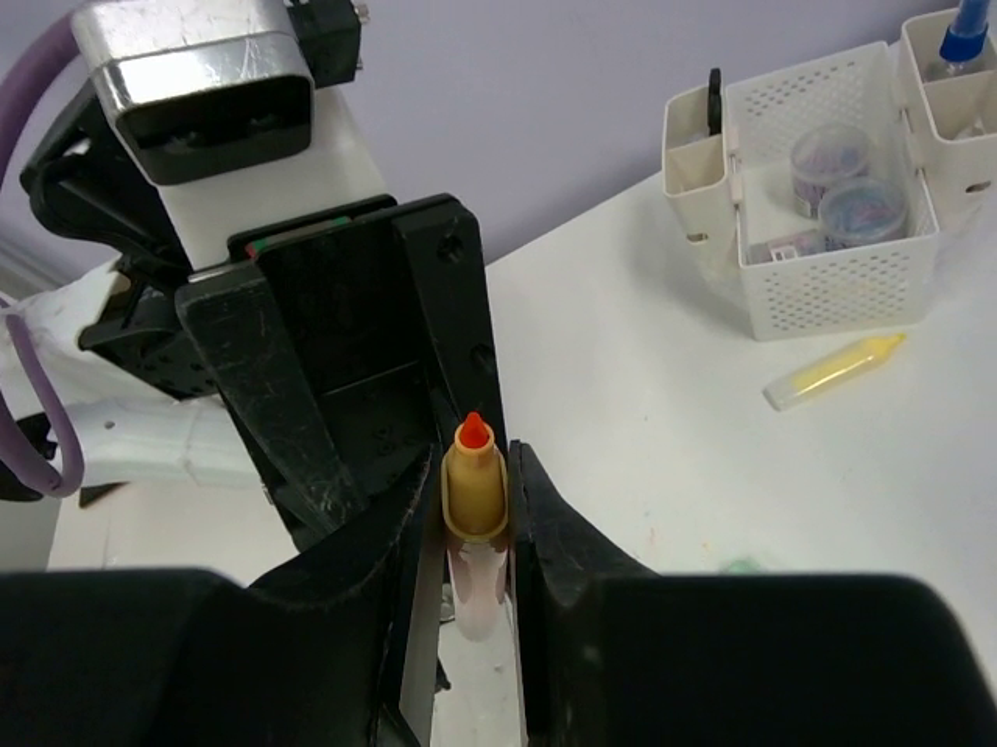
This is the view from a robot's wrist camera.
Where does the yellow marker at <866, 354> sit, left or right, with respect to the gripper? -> right
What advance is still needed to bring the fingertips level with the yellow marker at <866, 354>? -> 222 millimetres
